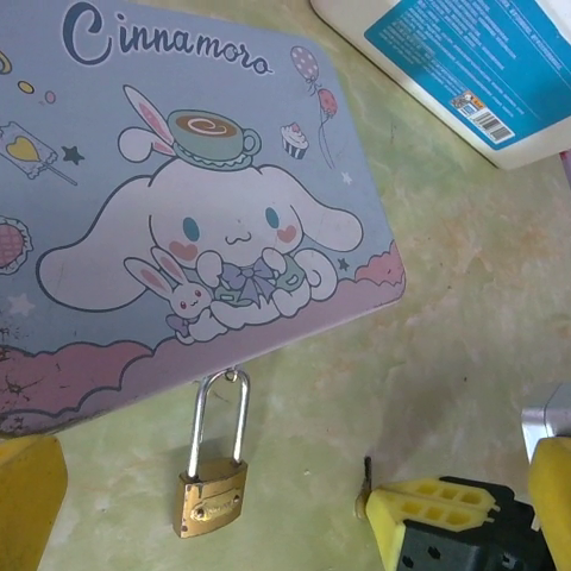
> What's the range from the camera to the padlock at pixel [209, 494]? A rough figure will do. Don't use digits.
nineteen centimetres
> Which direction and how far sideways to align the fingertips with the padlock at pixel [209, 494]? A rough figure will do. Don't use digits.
three centimetres to the left
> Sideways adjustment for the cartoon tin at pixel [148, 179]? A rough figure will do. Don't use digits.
five centimetres to the left
